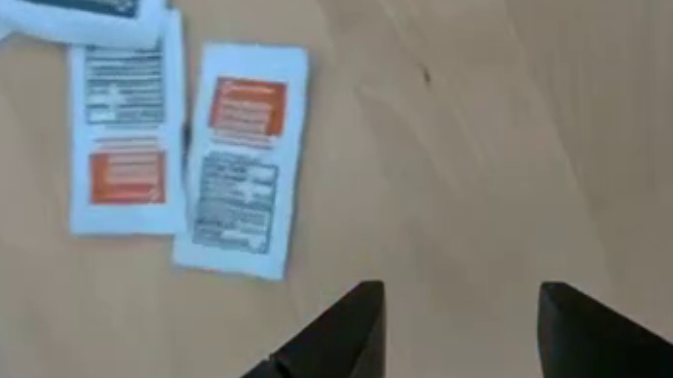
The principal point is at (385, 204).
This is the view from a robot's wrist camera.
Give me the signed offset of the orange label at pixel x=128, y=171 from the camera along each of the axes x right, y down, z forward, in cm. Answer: -6.7, -0.9, 16.3
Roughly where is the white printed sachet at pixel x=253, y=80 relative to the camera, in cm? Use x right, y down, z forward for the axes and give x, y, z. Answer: -3.4, -3.2, 16.0
